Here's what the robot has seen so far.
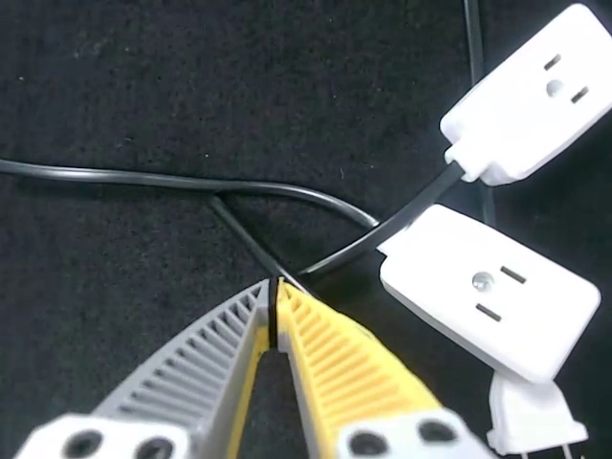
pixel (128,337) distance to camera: 13.9 centimetres
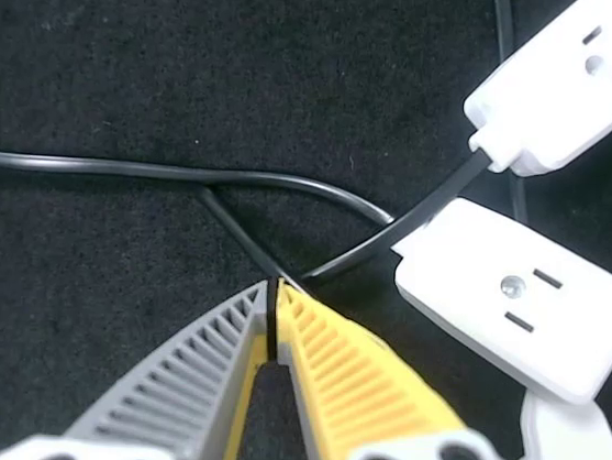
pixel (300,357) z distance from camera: 10.1 centimetres
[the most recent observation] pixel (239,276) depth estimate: 14.0 centimetres
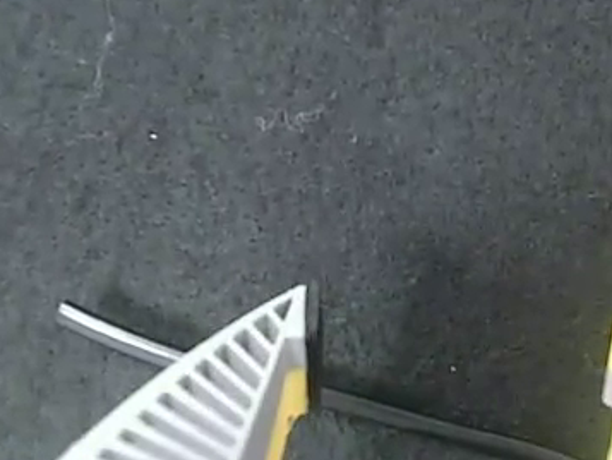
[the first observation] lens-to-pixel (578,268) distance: 13.4 centimetres
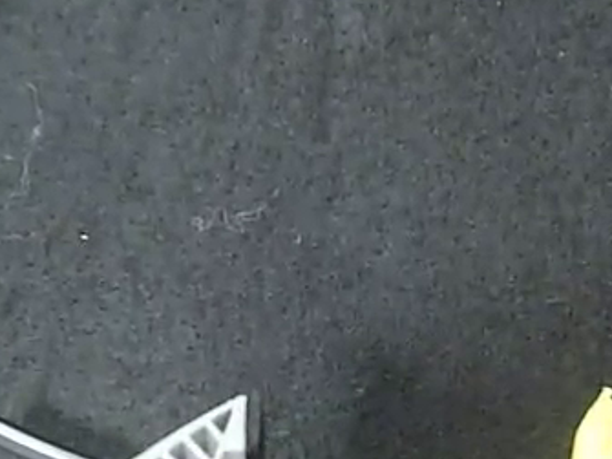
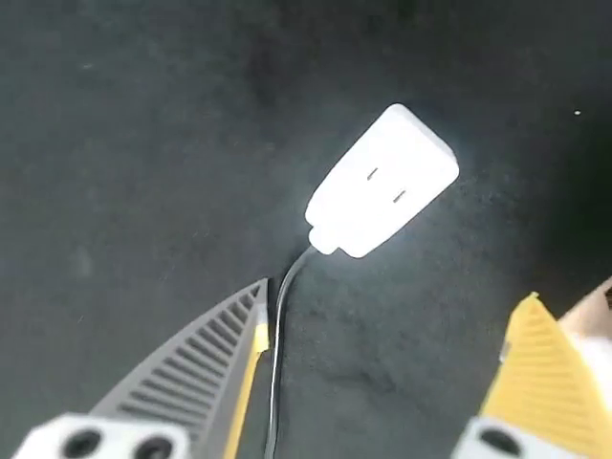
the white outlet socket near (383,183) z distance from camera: 14.6 centimetres
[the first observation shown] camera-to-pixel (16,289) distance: 14.3 centimetres
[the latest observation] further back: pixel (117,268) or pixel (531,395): pixel (117,268)
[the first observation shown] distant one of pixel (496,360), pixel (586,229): pixel (586,229)
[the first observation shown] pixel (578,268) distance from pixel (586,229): 1.3 centimetres
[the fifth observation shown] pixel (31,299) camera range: 21.0 centimetres
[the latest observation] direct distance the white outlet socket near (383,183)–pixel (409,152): 1.3 centimetres
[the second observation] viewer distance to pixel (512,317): 11.1 centimetres
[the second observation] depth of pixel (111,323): 14.0 centimetres
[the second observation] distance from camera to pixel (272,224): 14.1 centimetres
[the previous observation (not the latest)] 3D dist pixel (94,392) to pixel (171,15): 7.1 centimetres
